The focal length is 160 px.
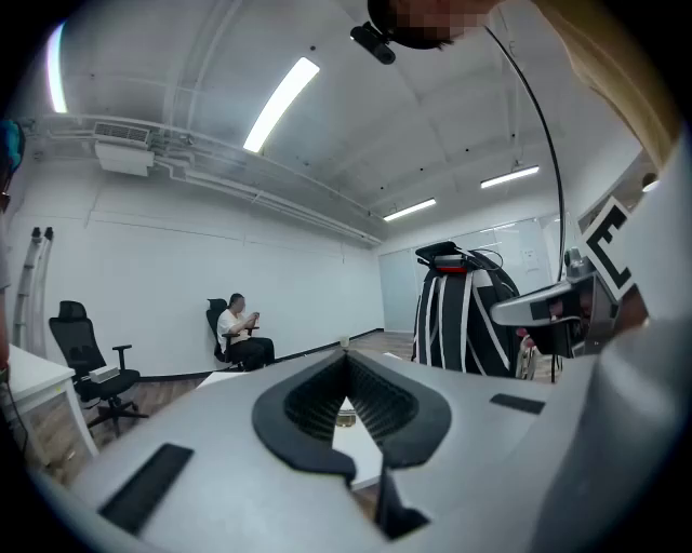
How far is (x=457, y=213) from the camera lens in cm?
363.4

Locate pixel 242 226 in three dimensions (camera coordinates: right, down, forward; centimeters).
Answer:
(-173.8, -82.2, 243.0)

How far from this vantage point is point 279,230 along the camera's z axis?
9.726 feet

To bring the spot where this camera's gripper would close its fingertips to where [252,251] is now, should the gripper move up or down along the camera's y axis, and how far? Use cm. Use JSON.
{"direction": "up", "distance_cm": 45.7}

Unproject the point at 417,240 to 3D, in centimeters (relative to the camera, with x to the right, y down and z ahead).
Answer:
(204.3, -98.2, 435.4)

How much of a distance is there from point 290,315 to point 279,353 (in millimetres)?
721

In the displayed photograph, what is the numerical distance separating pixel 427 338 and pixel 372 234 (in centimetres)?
496.7

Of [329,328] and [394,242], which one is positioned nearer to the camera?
[329,328]

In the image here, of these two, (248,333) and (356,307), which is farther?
(356,307)

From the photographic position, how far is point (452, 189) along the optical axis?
3.691 m

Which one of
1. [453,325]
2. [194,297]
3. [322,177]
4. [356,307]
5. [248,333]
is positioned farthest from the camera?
[356,307]

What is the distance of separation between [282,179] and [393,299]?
162.77 inches

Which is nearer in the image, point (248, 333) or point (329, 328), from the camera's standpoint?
point (248, 333)

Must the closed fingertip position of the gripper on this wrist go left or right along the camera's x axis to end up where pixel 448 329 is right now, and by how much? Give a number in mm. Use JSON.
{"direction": "right", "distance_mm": 217}

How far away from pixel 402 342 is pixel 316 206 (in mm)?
3771

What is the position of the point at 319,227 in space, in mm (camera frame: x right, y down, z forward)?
(-624, -1131, 3760)

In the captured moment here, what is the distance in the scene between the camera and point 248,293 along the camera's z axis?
7.874 ft

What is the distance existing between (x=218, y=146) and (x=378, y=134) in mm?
2591

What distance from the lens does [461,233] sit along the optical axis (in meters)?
3.566

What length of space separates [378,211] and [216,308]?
15.506ft

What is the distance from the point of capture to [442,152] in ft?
8.831

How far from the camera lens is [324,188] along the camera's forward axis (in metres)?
3.322

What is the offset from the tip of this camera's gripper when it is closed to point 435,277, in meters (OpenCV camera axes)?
(0.226, -0.048, 0.286)

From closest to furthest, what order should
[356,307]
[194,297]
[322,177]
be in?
1. [194,297]
2. [322,177]
3. [356,307]

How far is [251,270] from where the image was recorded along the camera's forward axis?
8.162 ft

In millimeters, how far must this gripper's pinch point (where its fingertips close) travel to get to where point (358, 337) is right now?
4488

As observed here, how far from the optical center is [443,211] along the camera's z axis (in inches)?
153.07
